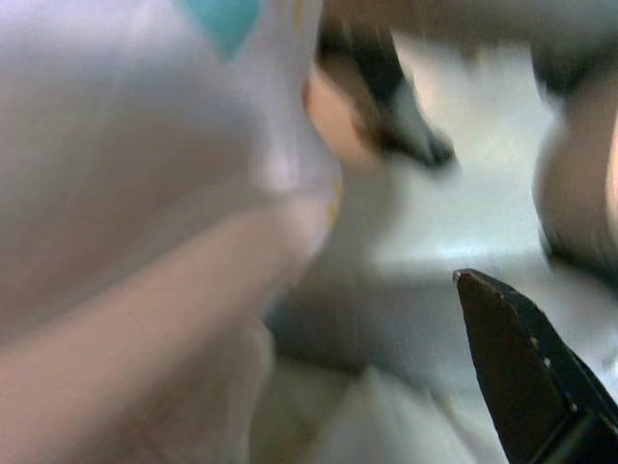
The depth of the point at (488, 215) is 0.64 m.
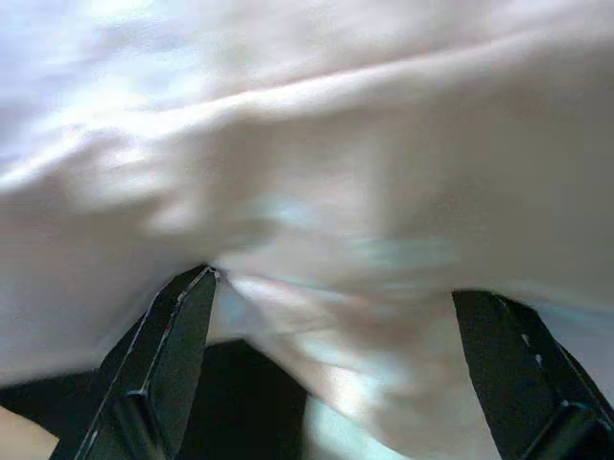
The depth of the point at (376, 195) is 0.07 m.
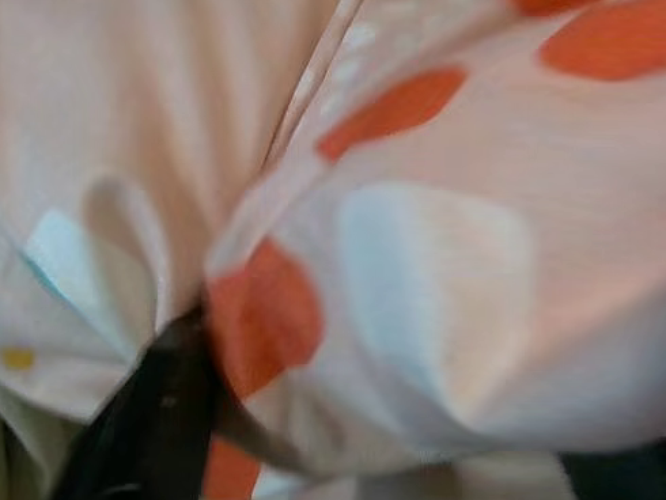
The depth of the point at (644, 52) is 0.06 m.
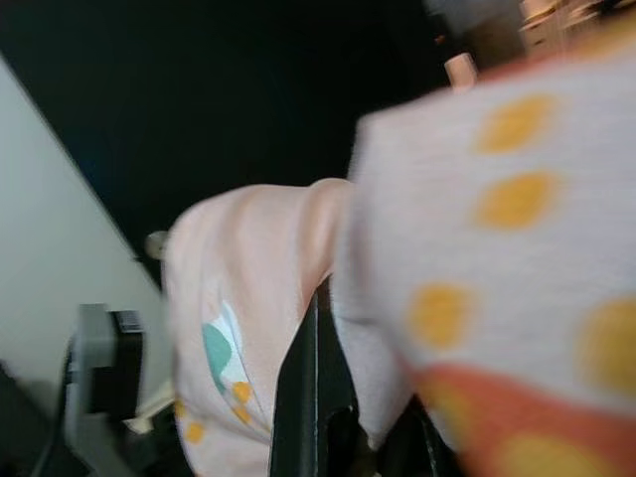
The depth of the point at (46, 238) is 0.91 m.
